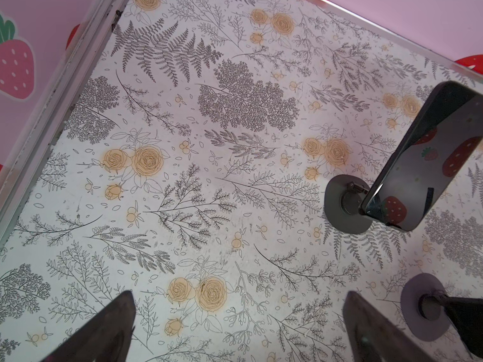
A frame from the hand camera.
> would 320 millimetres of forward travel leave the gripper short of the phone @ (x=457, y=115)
No
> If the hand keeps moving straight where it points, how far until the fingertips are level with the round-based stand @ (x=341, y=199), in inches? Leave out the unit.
7.9
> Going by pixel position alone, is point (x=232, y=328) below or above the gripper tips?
Below
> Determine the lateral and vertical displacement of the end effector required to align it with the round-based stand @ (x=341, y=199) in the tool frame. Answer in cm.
14.6 to the right, 7.9 down
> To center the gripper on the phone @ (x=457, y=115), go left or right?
right
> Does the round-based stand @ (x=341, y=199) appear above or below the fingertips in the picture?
Above
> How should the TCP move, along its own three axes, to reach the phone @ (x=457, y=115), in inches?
8.3 to the right, 1.8 up, 5.8 forward
